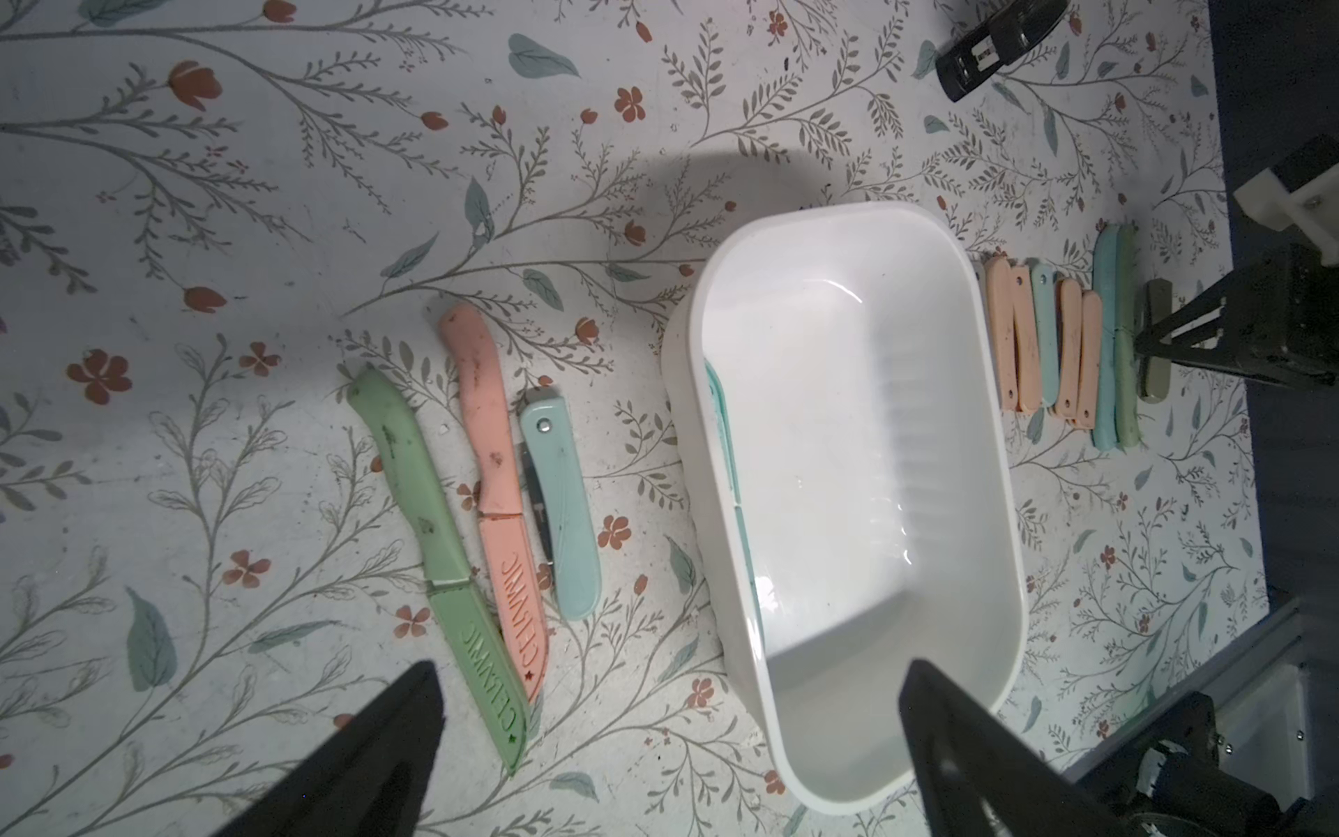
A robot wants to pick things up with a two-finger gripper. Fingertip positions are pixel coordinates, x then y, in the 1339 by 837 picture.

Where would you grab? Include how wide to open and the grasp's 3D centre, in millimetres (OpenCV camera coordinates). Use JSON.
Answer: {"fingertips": [[379, 512], [589, 453]], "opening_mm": 90, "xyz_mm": [-79, 26, 208]}

